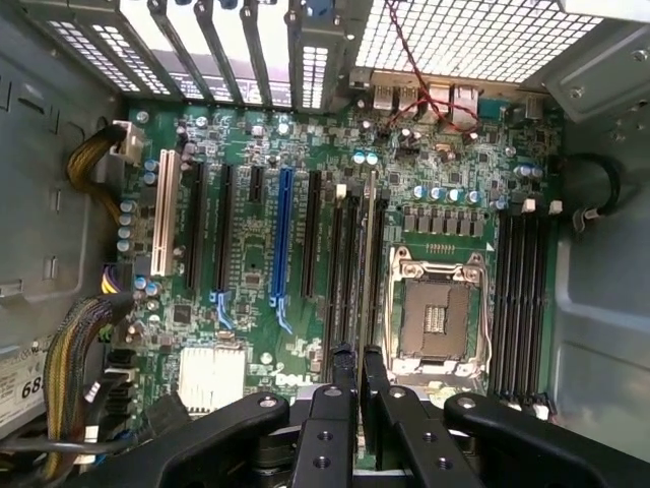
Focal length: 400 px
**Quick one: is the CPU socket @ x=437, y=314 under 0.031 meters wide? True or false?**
false

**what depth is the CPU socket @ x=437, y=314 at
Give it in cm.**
It's about 29 centimeters away.

